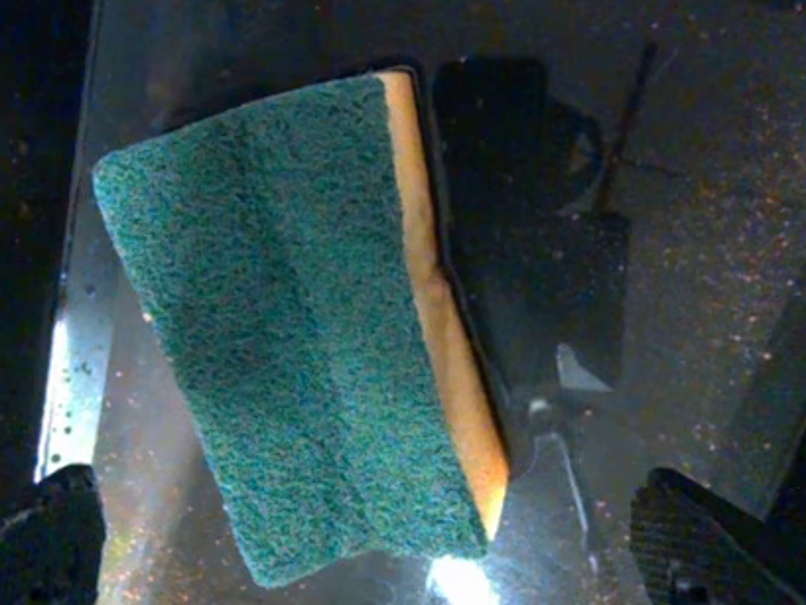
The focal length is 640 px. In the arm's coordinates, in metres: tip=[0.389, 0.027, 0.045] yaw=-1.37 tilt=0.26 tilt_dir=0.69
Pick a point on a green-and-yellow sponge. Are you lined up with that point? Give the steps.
Green-and-yellow sponge: at (294, 332)
Spot straight below the gripper: (376, 441)
Error right in the picture: about -0.014 m
Error up in the picture: about 0.019 m
Picture right, in the arm's axes = (cos(yaw), sin(yaw)) = (cos(-1.37), sin(-1.37)) = (0.199, -0.980)
Picture up, in the arm's axes = (-sin(yaw), cos(yaw)) = (0.980, 0.199)
Move = error right * picture right + error up * picture up = -0.014 * (0.199, -0.980) + 0.019 * (0.980, 0.199) = (0.016, 0.018) m
Target = tip + move = (0.389, 0.027) + (0.016, 0.018) = (0.405, 0.045) m
Distance to move = sqrt(0.016^2 + 0.018^2) = 0.024 m
Lined up (within 0.02 m)? 0.024 >= 0.02, so no
